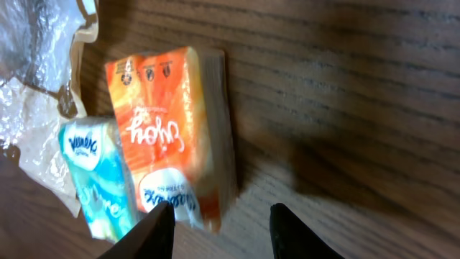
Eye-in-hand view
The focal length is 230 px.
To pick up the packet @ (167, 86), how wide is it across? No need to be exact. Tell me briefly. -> About 5 centimeters across.
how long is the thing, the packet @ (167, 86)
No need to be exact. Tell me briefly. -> Roughly 7 centimeters at its longest.
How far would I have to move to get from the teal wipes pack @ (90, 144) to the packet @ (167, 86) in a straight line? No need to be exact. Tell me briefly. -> approx 6 centimeters
